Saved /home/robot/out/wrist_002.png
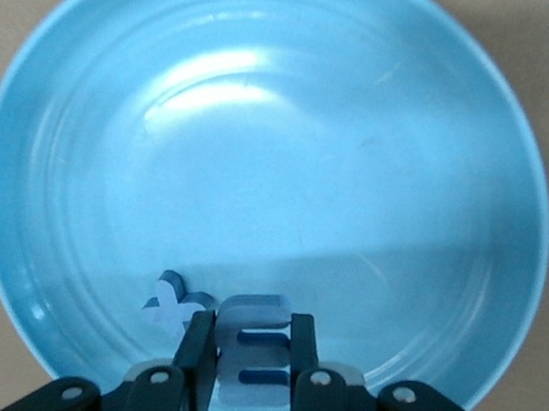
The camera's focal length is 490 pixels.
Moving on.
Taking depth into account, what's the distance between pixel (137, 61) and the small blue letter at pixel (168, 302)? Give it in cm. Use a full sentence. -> The 3D distance between pixel (137, 61) and the small blue letter at pixel (168, 302) comes to 9.5 centimeters.
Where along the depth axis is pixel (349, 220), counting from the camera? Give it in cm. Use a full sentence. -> The range from the camera to pixel (349, 220) is 18.4 centimeters.
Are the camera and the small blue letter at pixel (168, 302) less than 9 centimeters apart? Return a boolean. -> false
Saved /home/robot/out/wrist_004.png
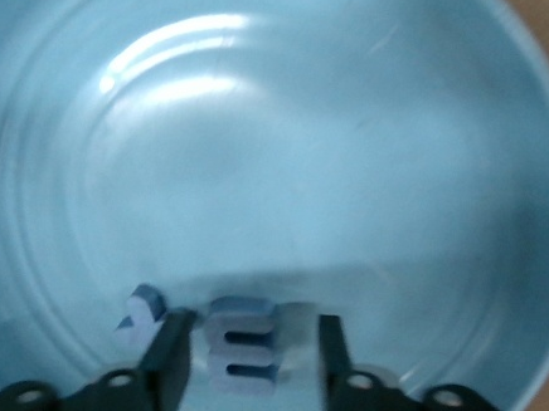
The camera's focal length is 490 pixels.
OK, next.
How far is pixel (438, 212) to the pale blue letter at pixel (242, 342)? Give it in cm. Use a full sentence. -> Pixel (438, 212) and the pale blue letter at pixel (242, 342) sit about 7.9 centimeters from each other.
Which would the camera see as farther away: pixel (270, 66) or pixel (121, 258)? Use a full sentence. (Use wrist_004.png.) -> For pixel (270, 66) versus pixel (121, 258), the deeper object is pixel (121, 258).
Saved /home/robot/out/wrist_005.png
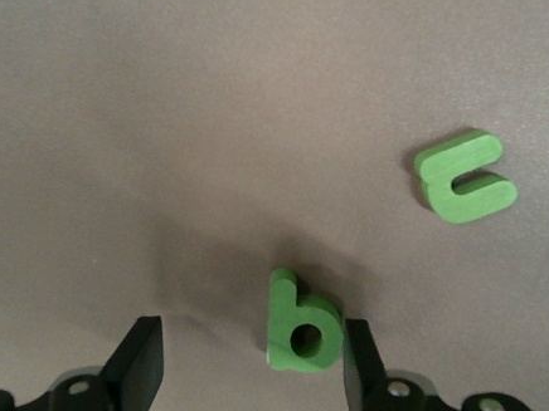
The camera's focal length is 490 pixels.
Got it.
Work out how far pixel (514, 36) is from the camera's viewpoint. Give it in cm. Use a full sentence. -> The distance from the camera to pixel (514, 36) comes out to 13.4 centimeters.
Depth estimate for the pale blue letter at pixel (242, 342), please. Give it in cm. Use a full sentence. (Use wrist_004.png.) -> Relative to the camera, the pale blue letter at pixel (242, 342) sits at a depth of 17.1 centimeters.
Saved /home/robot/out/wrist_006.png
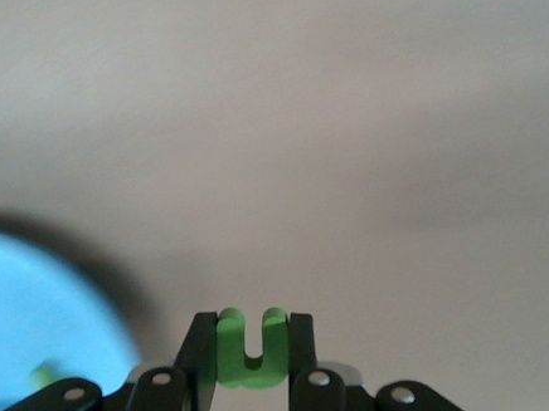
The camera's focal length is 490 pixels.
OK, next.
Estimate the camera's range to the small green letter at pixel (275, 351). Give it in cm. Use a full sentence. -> In this image, the depth of the small green letter at pixel (275, 351) is roughly 15.2 centimeters.
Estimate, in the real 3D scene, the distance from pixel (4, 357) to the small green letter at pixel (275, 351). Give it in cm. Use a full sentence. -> Between pixel (4, 357) and the small green letter at pixel (275, 351), the distance is 22.6 centimeters.
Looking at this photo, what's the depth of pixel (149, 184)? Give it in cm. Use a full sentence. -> Along the camera's viewing axis, pixel (149, 184) is 26.7 centimeters out.
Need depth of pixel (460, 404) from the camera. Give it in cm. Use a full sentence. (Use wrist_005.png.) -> Relative to the camera, pixel (460, 404) sits at a depth of 16.9 centimeters.
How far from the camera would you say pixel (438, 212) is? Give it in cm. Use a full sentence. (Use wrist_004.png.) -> From where the picture was taken, pixel (438, 212) is about 15.2 centimeters away.
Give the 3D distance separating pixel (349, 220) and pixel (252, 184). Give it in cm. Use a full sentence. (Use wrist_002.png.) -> The distance of pixel (349, 220) from pixel (252, 184) is about 3.9 centimeters.
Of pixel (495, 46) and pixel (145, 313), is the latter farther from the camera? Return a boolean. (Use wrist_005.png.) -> true
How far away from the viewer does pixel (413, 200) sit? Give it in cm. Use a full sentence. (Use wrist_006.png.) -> From where the picture was taken, pixel (413, 200) is about 26.2 centimeters away.
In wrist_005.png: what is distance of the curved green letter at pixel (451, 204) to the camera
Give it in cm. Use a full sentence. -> By my estimate, the curved green letter at pixel (451, 204) is 14.1 centimeters from the camera.
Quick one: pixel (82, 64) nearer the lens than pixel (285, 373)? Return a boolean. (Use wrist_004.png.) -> true
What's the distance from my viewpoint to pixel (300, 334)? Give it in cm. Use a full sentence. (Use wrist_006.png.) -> From the lens, pixel (300, 334) is about 14.7 centimeters away.
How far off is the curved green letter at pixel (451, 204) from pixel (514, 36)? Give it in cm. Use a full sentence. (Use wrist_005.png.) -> The Euclidean distance from pixel (514, 36) to the curved green letter at pixel (451, 204) measures 5.1 centimeters.
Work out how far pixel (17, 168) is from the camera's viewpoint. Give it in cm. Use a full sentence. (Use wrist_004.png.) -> Pixel (17, 168) sits 16.4 centimeters from the camera.
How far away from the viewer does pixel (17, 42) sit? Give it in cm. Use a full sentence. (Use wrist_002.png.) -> Looking through the camera, pixel (17, 42) is about 18.5 centimeters away.
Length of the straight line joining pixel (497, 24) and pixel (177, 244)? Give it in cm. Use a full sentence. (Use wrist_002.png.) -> The estimated distance from pixel (177, 244) to pixel (497, 24) is 14.3 centimeters.
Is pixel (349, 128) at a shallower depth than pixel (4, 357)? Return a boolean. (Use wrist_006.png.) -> true
